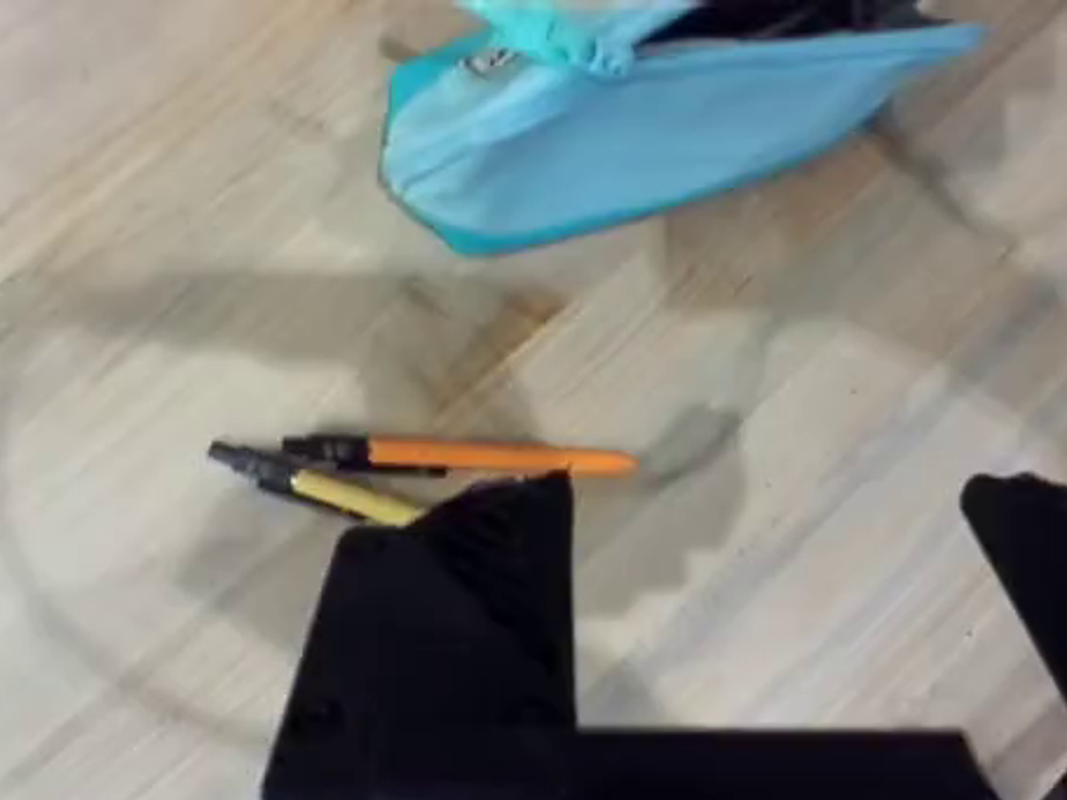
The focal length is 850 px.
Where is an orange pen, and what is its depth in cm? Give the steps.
Location: (357, 453)
Opposite edges: (282, 449), (633, 467)
Size in the image = √((633 - 282)² + (467 - 449)²) = 351 px
True size ≈ 14.4 cm
Depth = focal length · true size / size in the image = 850 · 14.4 / 351 = 34.9 cm
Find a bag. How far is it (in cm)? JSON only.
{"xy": [592, 116], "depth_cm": 28.0}
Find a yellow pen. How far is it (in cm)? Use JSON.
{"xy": [284, 479], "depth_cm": 33.1}
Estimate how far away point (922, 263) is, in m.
0.411
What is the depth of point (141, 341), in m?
0.321
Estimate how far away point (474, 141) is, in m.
0.274
